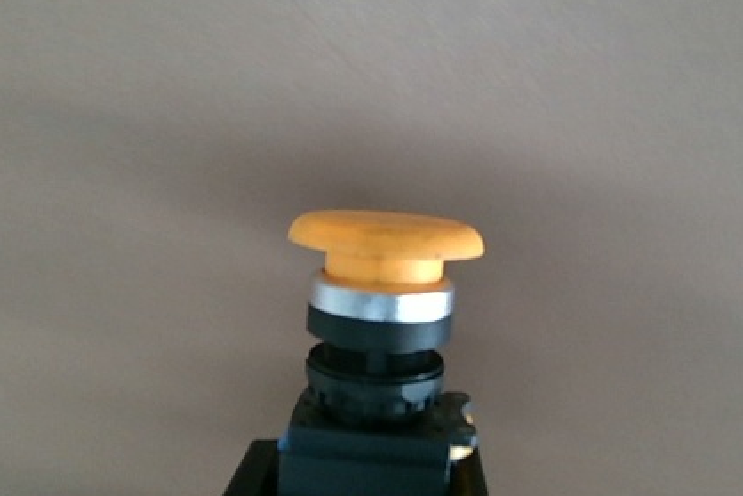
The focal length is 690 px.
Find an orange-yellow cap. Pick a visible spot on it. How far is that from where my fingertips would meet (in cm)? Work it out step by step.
Where the fingertips would meet: at (367, 484), depth ≈ 16.4 cm
Orange-yellow cap: at (375, 248), depth ≈ 12.9 cm
Ahead = object depth - fingertip depth = 12.9 - 16.4 = -3.5 cm
Right of the fingertips ≈ 0.4 cm
Down from the fingertips ≈ -5.7 cm
Straight-line distance = √(ahead² + right² + down²) = √((-3.5)² + 0.4² + (-5.7)²) = 6.7 cm
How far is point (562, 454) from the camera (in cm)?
27.1
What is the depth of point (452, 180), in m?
0.25
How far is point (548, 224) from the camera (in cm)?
24.9
